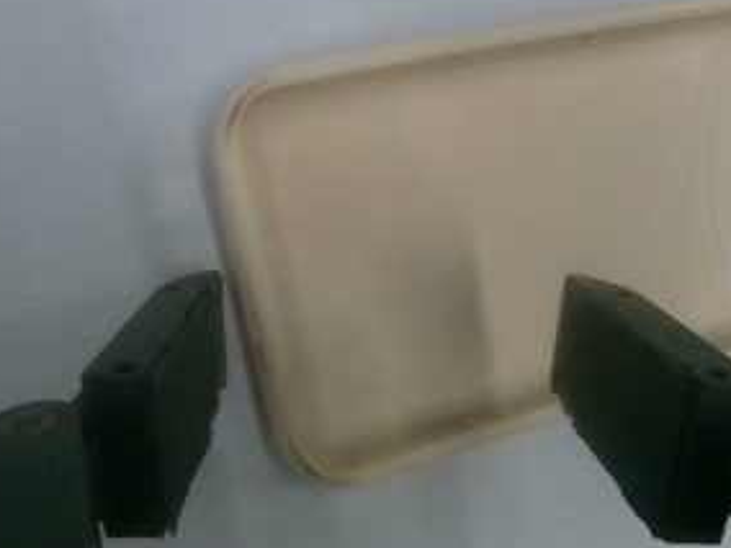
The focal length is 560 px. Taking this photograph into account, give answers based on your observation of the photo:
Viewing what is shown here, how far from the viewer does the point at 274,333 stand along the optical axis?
0.110 metres

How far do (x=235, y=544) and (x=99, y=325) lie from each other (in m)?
0.054

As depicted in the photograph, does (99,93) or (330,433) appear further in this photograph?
(330,433)

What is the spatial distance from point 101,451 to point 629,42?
130mm

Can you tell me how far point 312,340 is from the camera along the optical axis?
0.114 metres

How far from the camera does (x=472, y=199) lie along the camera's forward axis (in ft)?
0.391

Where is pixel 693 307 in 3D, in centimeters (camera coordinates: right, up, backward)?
(8.1, -0.8, -14.3)

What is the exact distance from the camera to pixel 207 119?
0.335ft

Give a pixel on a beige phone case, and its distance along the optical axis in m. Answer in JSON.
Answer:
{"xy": [516, 219], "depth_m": 0.123}

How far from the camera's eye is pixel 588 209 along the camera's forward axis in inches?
5.05

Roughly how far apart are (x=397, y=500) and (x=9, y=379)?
84 millimetres

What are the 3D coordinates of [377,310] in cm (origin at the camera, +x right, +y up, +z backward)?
(0.2, -0.7, -11.7)

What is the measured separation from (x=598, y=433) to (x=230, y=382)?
0.067 meters

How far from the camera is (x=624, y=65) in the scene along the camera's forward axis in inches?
4.94

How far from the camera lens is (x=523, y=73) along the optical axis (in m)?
0.119

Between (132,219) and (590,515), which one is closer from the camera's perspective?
(132,219)

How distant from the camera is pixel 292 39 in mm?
105

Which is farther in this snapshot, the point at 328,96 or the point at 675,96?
the point at 675,96
